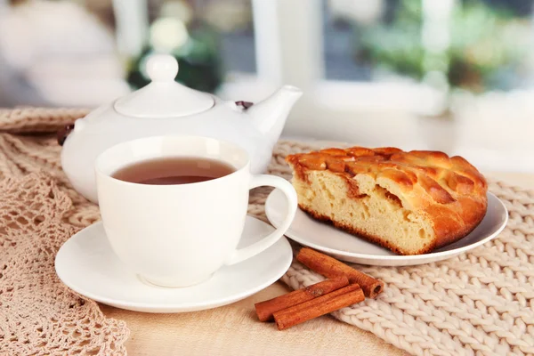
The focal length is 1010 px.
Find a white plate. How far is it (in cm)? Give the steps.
Pixel: (376, 252)
Opposite edges: (271, 222), (495, 236)
Apparent span = √((495 − 271)² + (236 − 222)²) = 224 px
Physical span ≈ 15.6 cm
Depth = focal length × physical span / apparent span = 1010 × 15.6 / 224 = 70.3 cm
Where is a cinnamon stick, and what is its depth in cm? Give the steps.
Pixel: (298, 297)
Opposite edges: (256, 312), (347, 279)
Apparent span = √((347 − 256)² + (312 − 279)²) = 97 px
Physical span ≈ 6.1 cm
Depth = focal length × physical span / apparent span = 1010 × 6.1 / 97 = 63.5 cm
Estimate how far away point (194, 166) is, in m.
0.65
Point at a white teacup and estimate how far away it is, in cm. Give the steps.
Pixel: (181, 211)
Opposite edges: (101, 207), (293, 216)
Apparent span = √((293 − 101)² + (216 − 207)²) = 192 px
Physical span ≈ 11.7 cm
Depth = focal length × physical span / apparent span = 1010 × 11.7 / 192 = 61.5 cm
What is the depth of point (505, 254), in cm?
69.3
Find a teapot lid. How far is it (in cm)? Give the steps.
Pixel: (163, 93)
Opposite edges: (115, 101), (212, 96)
Apparent span = √((212 − 115)² + (101 − 96)²) = 97 px
Physical span ≈ 7.2 cm
Depth = focal length × physical span / apparent span = 1010 × 7.2 / 97 = 75.0 cm
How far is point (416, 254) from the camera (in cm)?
67.1
